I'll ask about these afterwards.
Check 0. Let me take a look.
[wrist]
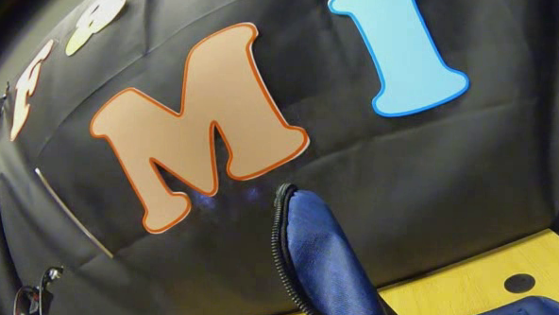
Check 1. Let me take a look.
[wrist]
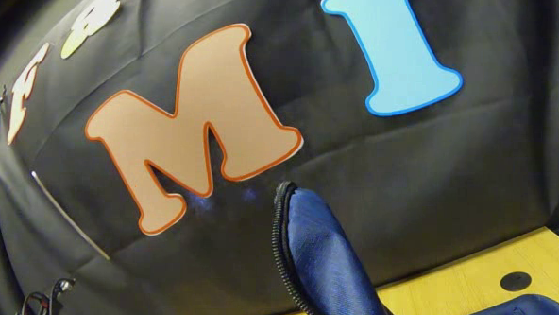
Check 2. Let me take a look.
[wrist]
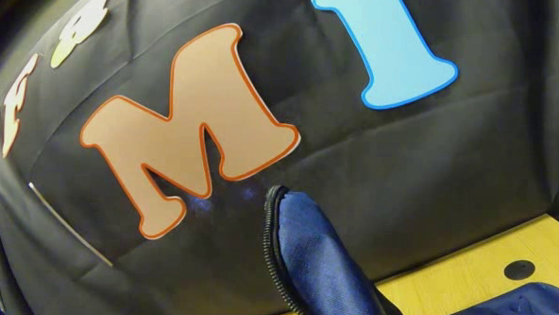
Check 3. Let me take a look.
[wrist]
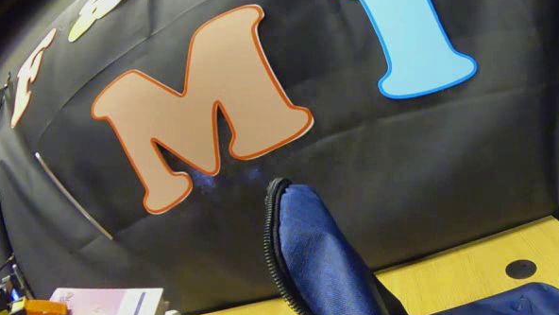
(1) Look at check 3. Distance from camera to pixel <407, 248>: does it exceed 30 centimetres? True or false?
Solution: true
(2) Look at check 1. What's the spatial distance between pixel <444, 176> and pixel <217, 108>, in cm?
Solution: 36.3
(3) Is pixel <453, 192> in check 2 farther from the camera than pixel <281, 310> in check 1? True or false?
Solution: false
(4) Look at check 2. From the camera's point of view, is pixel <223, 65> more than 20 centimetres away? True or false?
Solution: true
